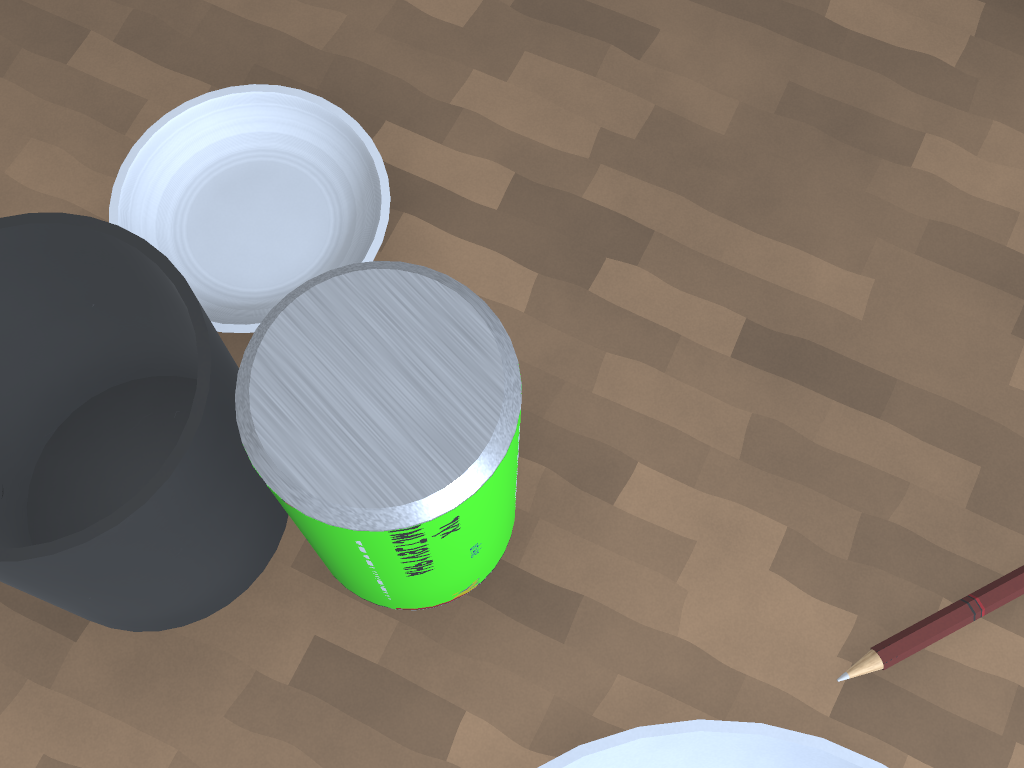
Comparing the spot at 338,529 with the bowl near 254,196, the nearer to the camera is the spot at 338,529.
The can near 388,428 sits 25.9 cm from the camera.
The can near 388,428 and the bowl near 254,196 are 18.2 cm apart.
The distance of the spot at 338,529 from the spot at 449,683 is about 11.9 cm.
